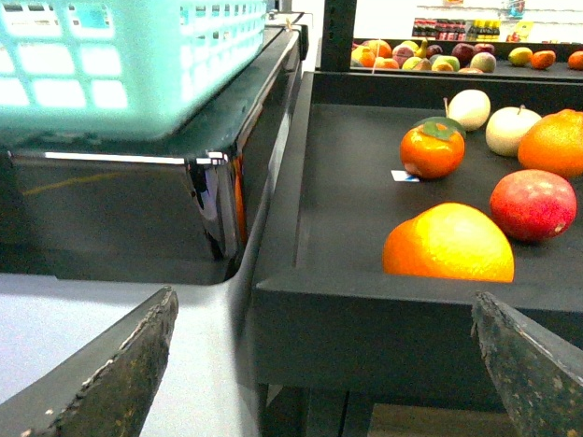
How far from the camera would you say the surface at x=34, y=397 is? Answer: approximately 6.1 centimetres
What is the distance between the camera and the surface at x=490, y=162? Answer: approximately 56.0 centimetres
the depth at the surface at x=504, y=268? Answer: approximately 22.9 centimetres
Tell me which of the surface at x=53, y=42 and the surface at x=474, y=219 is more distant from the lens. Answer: the surface at x=474, y=219
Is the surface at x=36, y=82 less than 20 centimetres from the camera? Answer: yes
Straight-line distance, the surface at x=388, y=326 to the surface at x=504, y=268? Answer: approximately 10.2 centimetres
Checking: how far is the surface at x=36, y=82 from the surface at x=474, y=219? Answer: approximately 24.4 centimetres
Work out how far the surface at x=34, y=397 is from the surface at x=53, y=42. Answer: approximately 12.3 centimetres
